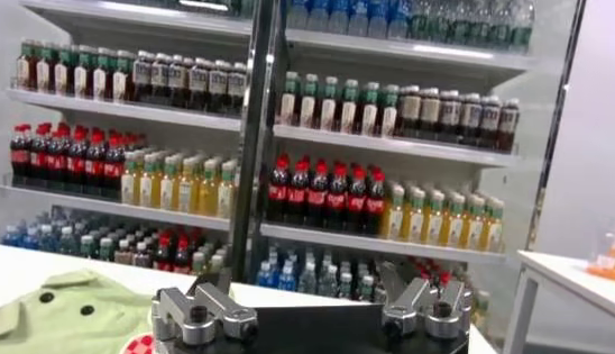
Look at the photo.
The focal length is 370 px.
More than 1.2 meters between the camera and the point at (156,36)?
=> yep
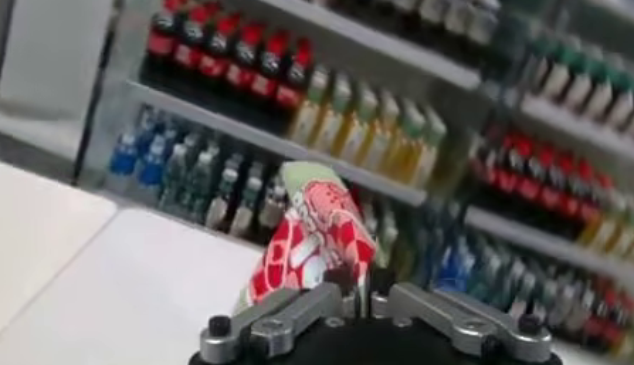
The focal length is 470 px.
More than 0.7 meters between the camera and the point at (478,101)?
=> yep
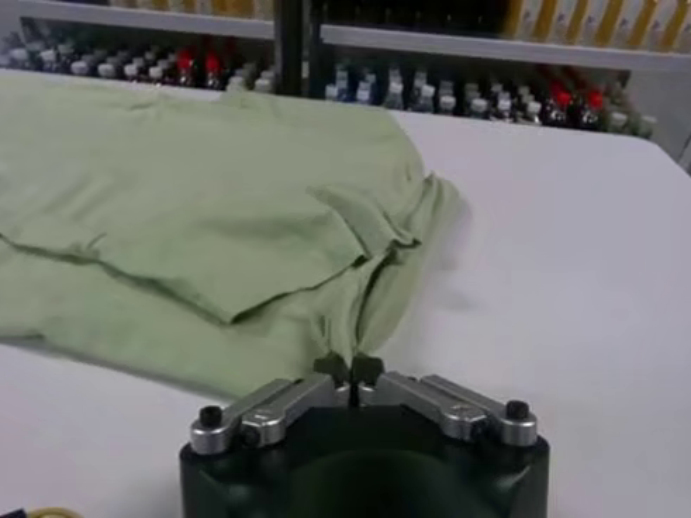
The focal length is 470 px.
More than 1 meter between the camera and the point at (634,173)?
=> nope
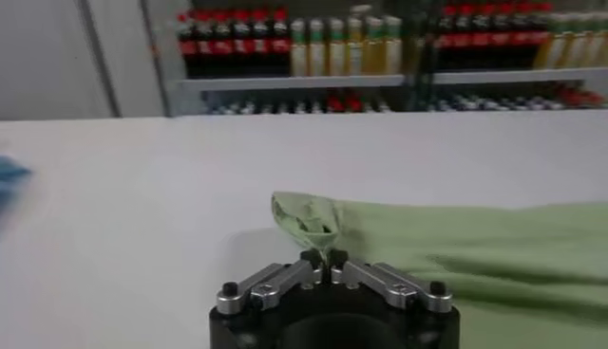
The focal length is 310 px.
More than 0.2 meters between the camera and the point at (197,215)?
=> yep
